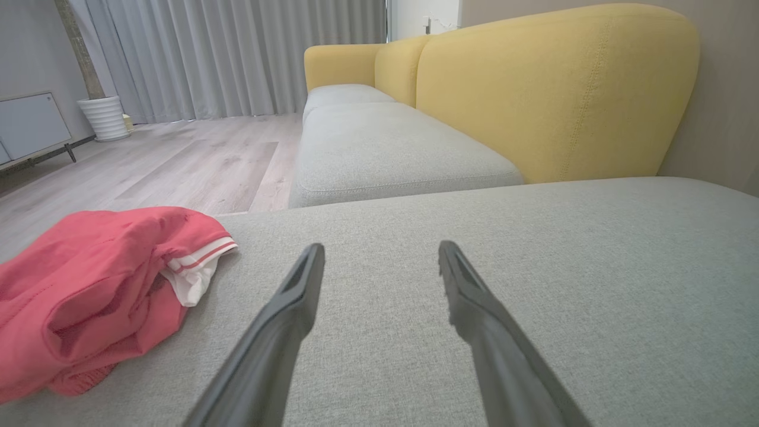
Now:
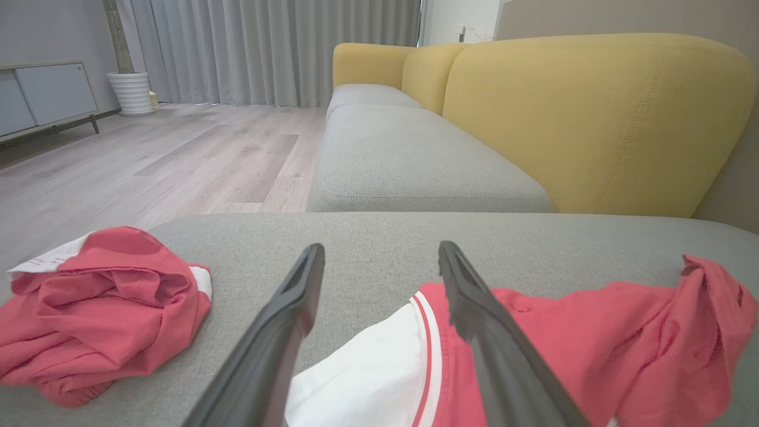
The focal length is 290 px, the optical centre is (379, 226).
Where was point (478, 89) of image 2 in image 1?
[446, 78]
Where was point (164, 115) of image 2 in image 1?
[140, 136]
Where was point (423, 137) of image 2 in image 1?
[395, 129]
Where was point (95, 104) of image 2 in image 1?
[68, 132]
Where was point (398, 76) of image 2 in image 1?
[370, 74]
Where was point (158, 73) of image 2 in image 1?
[130, 95]
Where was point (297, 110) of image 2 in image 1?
[274, 118]
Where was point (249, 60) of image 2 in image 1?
[221, 72]
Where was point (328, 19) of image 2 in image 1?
[295, 24]
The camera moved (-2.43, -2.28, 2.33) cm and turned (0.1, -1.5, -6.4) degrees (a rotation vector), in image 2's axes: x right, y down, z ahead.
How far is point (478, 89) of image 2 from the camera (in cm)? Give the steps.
Match in image 1: (446, 78)
Lens distortion: small
Corrected for the turn = (446, 78) rotated by (-0.1, 1.5, 6.4) degrees = (470, 86)
Shift in x = 470 − 478 = -8 px, too small to triangulate
Depth ≈ 115.6 cm
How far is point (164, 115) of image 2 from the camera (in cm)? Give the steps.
Match in image 1: (140, 136)
Lens distortion: small
Corrected for the turn = (140, 136) rotated by (-0.1, 1.5, 6.4) degrees = (164, 113)
Shift in y = 113 − 115 = -2 px, too small to triangulate
Depth ≈ 274.3 cm
